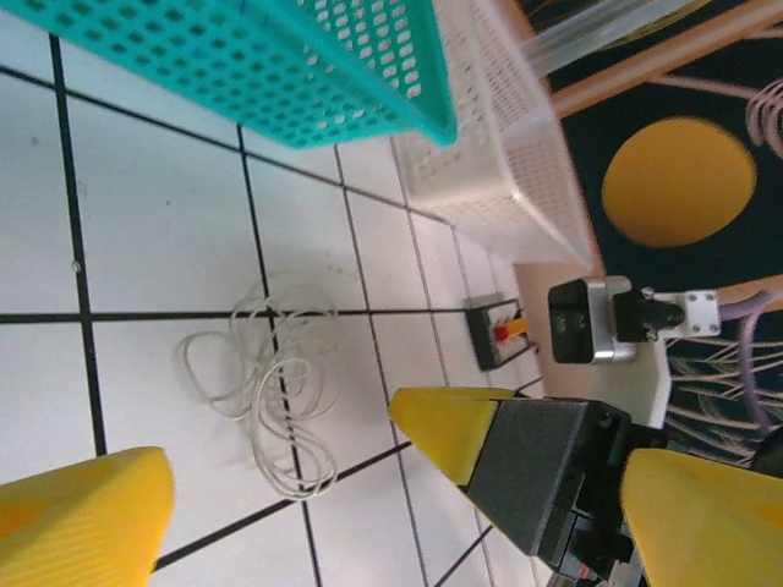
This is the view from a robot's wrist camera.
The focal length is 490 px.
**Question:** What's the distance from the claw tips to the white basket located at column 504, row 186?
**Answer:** 336 mm

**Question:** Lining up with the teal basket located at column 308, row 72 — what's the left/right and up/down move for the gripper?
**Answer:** left 40 mm, up 66 mm

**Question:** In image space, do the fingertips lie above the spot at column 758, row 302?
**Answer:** no

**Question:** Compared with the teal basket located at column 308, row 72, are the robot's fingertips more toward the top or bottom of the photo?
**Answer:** bottom

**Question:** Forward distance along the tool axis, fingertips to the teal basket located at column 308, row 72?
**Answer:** 179 mm

